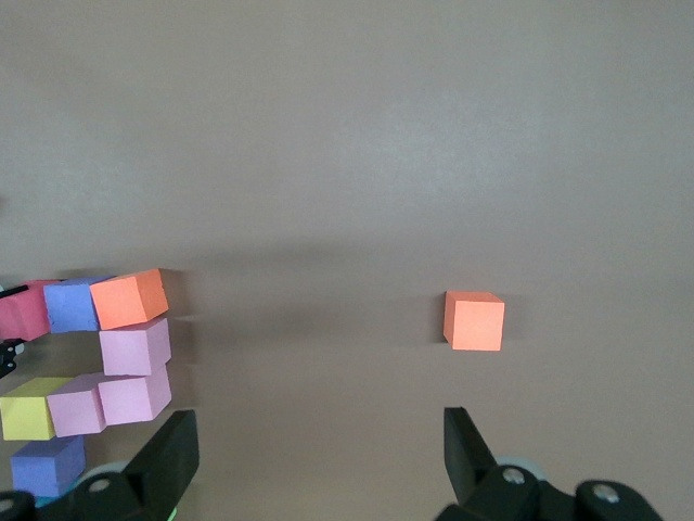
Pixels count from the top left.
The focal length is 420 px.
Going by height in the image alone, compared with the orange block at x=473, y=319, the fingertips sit lower.
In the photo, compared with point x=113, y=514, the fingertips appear higher.
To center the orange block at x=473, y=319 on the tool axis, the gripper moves 16.5 centimeters to the right and 5.0 centimeters down.
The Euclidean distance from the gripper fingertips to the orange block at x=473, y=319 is 38.1 centimeters.
